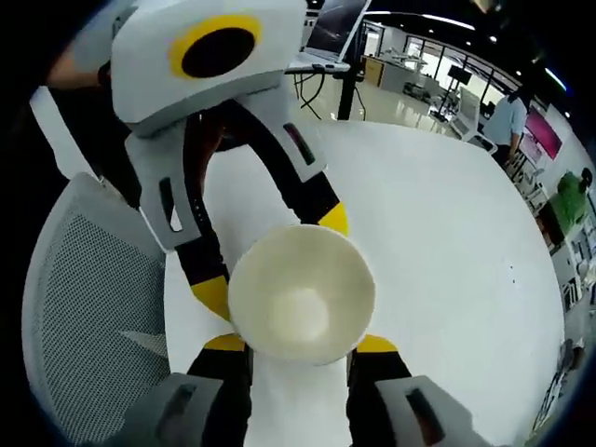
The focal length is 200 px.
From the lens, the surface at (416, 231) is about 0.256 metres away.
From the viewpoint of this photo, the surface at (382, 308) is 0.196 metres away.
In camera coordinates, the surface at (254, 90) has a depth of 0.078 metres.
